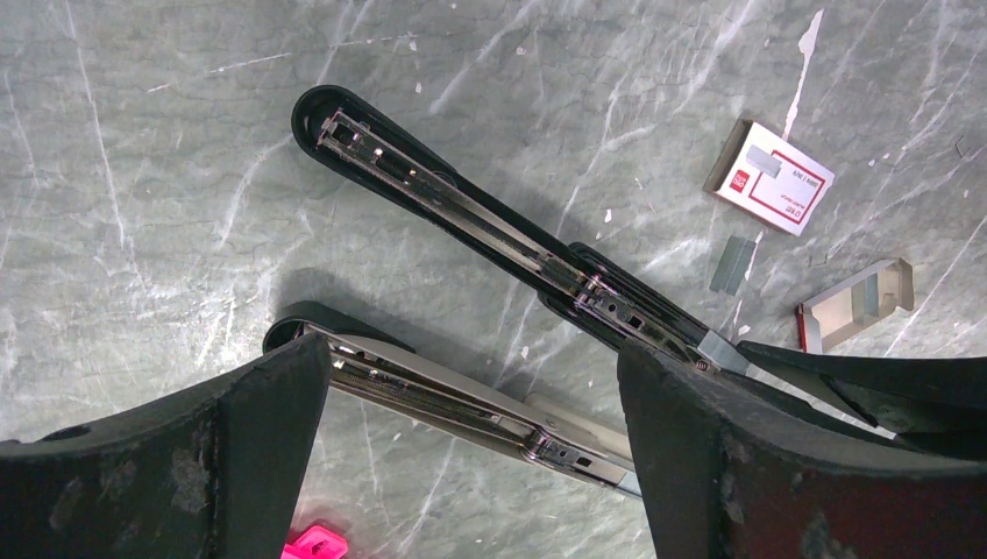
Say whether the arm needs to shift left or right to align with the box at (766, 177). To bring the tool in line with the box at (766, 177), nudge it right.
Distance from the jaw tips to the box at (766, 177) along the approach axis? Along the gripper's pointing direction, the box at (766, 177) lies ahead of the fingertips by 12.7 cm.
